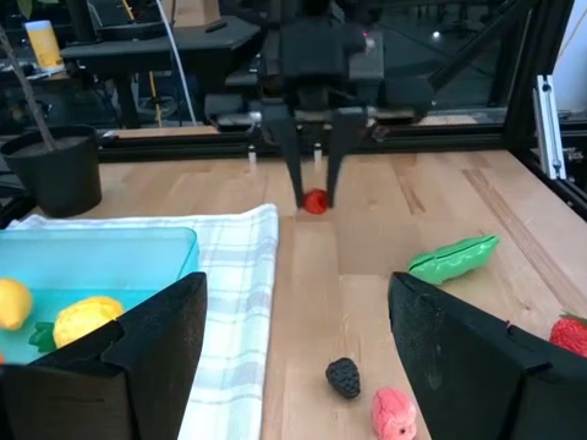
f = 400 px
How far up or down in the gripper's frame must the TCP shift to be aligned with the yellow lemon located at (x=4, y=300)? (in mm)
It's 121 millimeters down.
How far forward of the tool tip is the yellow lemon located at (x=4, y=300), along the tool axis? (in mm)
About 197 millimeters along the axis.
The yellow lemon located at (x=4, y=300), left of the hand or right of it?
Going by the photo, left.
